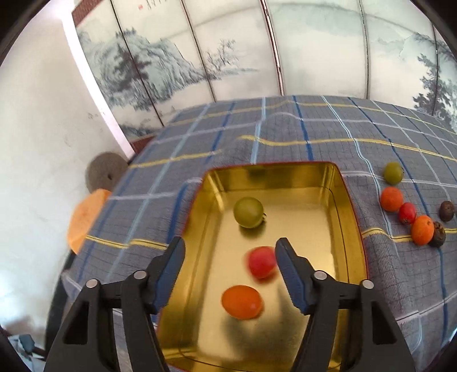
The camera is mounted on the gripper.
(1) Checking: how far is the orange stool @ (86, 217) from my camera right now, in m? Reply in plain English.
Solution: Estimated at 0.602 meters.
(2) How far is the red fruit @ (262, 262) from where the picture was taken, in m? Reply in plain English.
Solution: That's 0.164 meters.
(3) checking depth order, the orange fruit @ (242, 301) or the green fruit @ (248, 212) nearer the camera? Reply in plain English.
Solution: The orange fruit, by the look of it.
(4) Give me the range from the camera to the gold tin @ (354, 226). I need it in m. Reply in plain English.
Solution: Close to 0.137 meters.
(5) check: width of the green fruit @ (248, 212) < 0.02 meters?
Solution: no
